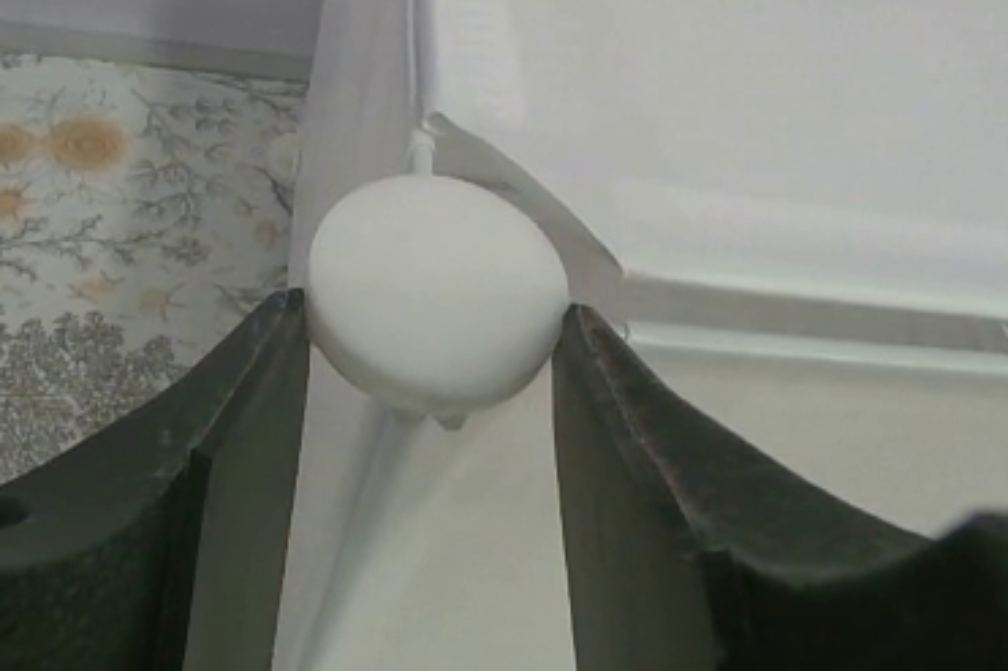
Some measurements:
Q: Before I do anything, I need to know how wide the round knob at [436, 289] is.
A: Around 34 mm across.
Q: the depth at the round knob at [436, 289]?
A: I'd estimate 132 mm.
